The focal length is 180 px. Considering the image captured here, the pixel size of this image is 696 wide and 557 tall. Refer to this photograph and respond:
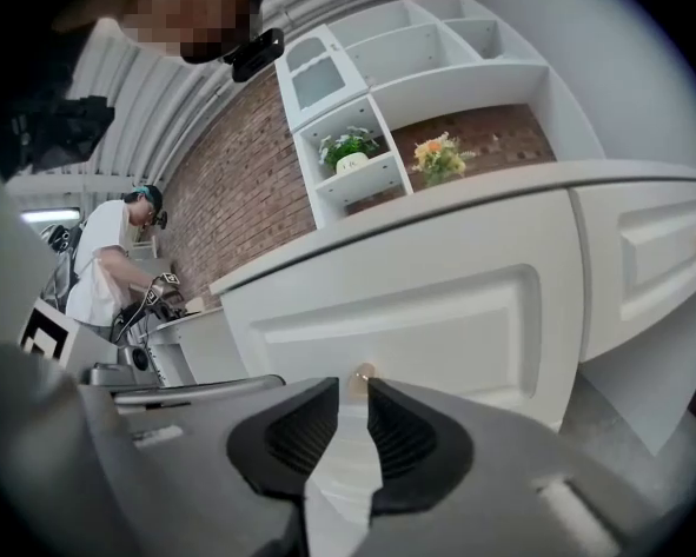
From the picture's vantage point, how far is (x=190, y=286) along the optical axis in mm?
1461

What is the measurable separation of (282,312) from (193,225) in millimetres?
1845

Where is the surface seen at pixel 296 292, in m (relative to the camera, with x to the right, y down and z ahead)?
(-0.047, 0.013, 0.158)

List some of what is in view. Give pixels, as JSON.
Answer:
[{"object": "small brass knob", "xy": [360, 375]}]

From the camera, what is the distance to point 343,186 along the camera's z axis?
541 mm

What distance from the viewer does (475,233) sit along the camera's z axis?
0.100 metres

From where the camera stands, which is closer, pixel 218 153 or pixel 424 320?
pixel 424 320

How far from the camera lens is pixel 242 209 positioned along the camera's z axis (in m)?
1.056

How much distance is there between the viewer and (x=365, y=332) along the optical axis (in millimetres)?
142

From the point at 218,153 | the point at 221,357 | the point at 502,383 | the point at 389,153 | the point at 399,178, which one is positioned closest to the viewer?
the point at 502,383

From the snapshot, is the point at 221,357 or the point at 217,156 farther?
the point at 217,156

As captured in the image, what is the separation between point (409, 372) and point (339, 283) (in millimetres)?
96

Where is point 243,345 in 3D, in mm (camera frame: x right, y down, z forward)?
(-140, 88, 207)

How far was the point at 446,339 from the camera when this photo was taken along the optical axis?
118 mm

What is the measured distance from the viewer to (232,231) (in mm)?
1109

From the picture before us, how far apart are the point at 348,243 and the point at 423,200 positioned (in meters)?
0.061

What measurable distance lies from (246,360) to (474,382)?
0.264m

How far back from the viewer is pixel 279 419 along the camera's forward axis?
5.7 centimetres
